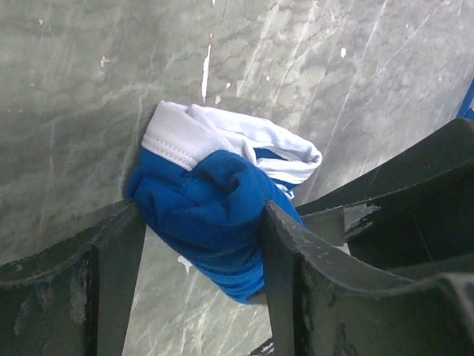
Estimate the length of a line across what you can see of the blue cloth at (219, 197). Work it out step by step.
Real span: about 4.5 cm
Opposite edges: (176, 250), (249, 163)
Span in the image = sqrt((249 - 176)^2 + (250 - 163)^2) = 114 px
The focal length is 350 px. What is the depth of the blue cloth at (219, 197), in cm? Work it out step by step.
Depth = focal length * real span / span in the image = 350 * 4.5 / 114 = 13.8 cm
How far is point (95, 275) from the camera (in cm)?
8.7
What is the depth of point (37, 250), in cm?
12.7
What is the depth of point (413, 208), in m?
0.18
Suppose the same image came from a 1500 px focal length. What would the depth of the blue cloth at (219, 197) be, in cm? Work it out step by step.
Depth = focal length * real span / span in the image = 1500 * 4.5 / 114 = 59.2 cm
